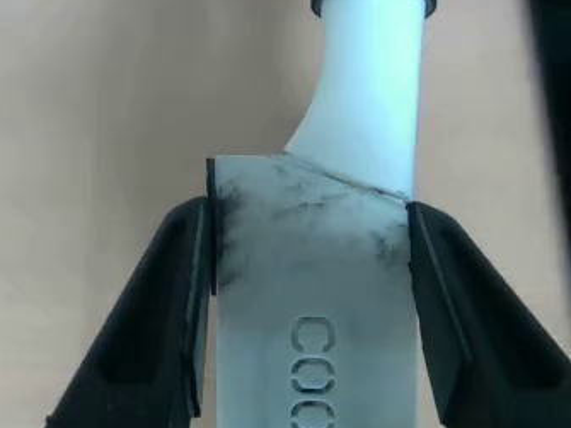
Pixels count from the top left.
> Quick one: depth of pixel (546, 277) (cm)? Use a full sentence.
The depth of pixel (546, 277) is 25.6 cm.
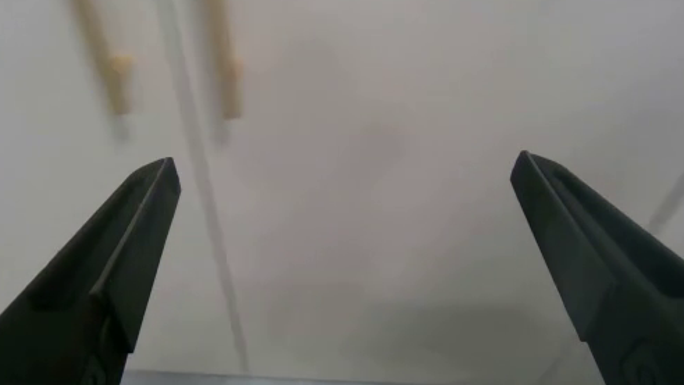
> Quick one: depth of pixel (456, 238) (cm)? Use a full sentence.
The depth of pixel (456, 238) is 43.8 cm.
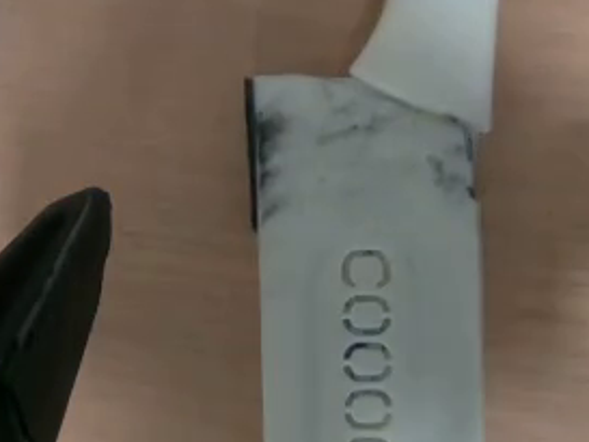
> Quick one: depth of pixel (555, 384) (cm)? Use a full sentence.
The depth of pixel (555, 384) is 16.1 cm.
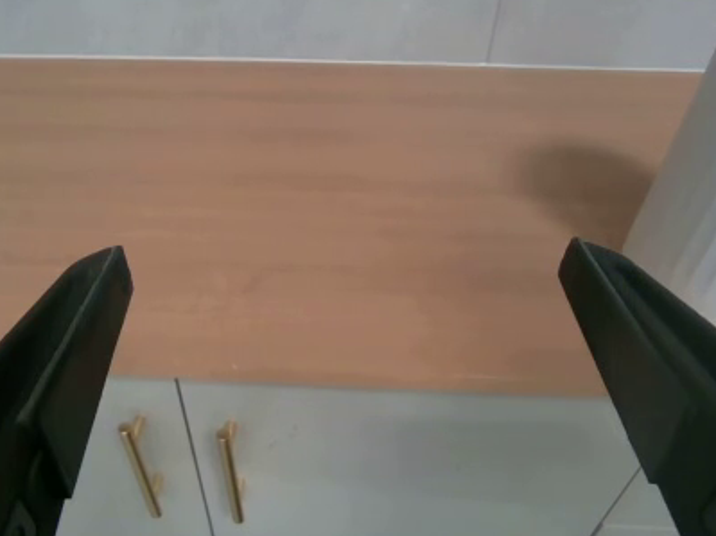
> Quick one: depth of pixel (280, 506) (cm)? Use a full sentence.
The depth of pixel (280, 506) is 61.1 cm.
